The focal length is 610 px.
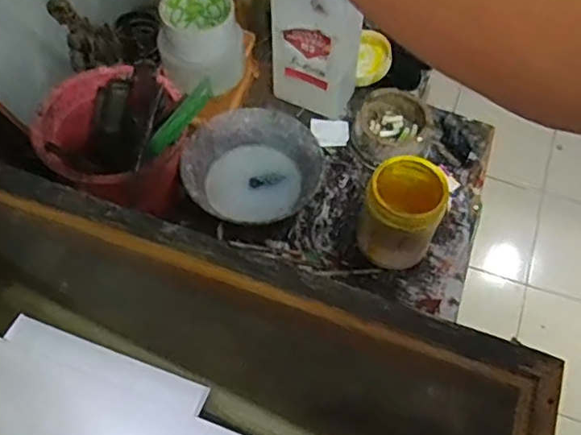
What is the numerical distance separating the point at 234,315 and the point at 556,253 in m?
1.13

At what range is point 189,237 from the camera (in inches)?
20.86

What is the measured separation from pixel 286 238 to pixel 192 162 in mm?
138

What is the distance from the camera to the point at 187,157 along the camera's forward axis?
70.1 centimetres

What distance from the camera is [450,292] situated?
67.5cm

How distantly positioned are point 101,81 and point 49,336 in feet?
0.98

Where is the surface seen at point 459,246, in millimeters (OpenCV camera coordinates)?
(197, 33, 707)

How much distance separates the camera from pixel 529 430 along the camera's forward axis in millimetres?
457

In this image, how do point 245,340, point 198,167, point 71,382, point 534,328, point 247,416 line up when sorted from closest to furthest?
point 71,382 < point 247,416 < point 245,340 < point 198,167 < point 534,328

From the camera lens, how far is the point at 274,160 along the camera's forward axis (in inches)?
29.18

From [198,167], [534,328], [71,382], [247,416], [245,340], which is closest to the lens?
[71,382]

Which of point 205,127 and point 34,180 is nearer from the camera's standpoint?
point 34,180

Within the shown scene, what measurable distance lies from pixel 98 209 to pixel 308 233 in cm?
25.5

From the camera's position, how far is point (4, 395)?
45.4 centimetres

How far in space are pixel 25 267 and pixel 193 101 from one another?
254 mm

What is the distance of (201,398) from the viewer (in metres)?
0.46

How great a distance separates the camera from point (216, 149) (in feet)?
2.39

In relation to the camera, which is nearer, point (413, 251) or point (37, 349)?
point (37, 349)

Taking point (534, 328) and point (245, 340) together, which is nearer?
point (245, 340)

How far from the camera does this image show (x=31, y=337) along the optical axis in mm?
481

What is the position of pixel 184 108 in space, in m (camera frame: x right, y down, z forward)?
(-0.101, -0.105, 0.595)

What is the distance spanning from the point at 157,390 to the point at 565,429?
1.21 m

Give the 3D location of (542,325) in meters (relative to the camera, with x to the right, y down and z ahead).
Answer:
(0.616, 0.265, 1.476)
